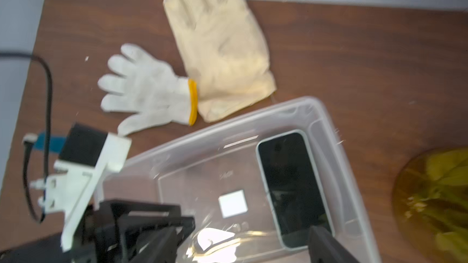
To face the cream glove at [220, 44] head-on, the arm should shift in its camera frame up.
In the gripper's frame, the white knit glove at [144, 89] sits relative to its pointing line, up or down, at 0.7 centimetres up.
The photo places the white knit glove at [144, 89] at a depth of 33.5 centimetres.
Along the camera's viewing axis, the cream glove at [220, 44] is 29.6 centimetres out.
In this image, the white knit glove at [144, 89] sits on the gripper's left.
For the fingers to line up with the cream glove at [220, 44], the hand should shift 1.7 centimetres left.
